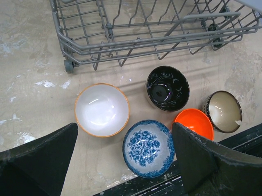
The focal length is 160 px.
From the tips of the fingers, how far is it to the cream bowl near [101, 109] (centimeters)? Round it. Looks like 22 cm.
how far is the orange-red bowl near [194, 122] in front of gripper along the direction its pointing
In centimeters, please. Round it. Estimated 15 cm.
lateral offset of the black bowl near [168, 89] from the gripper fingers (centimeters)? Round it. 10 cm right, more or less.
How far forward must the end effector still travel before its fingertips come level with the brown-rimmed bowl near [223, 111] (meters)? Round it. It's 0.20 m.
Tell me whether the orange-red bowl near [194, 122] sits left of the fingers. No
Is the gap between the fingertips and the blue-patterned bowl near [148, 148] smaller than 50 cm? Yes
